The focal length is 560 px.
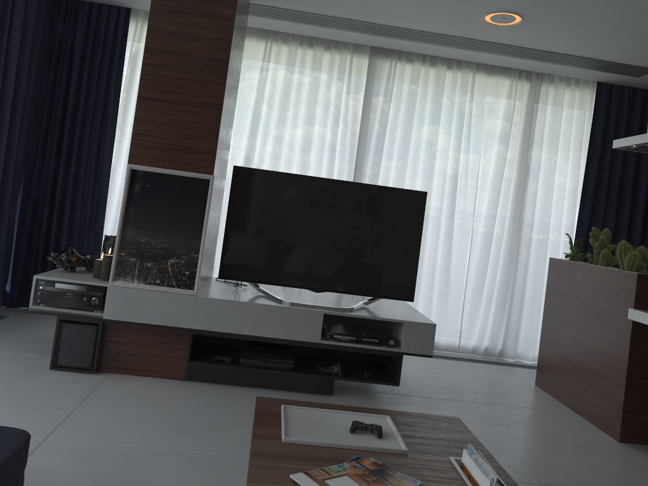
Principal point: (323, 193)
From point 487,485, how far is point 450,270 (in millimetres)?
3389

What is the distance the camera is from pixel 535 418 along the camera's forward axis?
134 inches

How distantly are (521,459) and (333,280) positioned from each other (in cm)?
140

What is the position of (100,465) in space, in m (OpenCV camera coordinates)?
(-0.86, 1.04, 2.14)

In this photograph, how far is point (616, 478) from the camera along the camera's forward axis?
2.66 meters

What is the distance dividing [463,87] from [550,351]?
90.5 inches

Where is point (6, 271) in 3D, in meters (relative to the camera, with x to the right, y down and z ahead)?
(-2.53, 0.63, 4.44)

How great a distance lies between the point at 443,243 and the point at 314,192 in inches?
73.6

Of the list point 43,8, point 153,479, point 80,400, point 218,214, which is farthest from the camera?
point 43,8

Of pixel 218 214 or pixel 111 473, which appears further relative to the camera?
pixel 218 214

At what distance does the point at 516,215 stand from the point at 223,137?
9.17 feet

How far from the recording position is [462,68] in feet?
16.3

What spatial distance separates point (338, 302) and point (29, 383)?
1810 millimetres

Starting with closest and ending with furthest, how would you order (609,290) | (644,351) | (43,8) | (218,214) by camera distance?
(644,351) → (609,290) → (218,214) → (43,8)

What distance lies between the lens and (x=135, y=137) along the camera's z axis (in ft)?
10.7

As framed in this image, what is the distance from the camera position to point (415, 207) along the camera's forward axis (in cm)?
354

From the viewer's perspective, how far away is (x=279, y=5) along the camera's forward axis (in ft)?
13.6

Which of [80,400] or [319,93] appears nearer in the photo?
[80,400]

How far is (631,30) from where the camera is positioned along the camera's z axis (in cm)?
375

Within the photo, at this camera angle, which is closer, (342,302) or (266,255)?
(266,255)

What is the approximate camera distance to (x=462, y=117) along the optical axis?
193 inches

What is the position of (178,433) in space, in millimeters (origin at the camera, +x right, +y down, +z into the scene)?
(-654, 1084, 2518)

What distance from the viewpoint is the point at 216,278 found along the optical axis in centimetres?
396
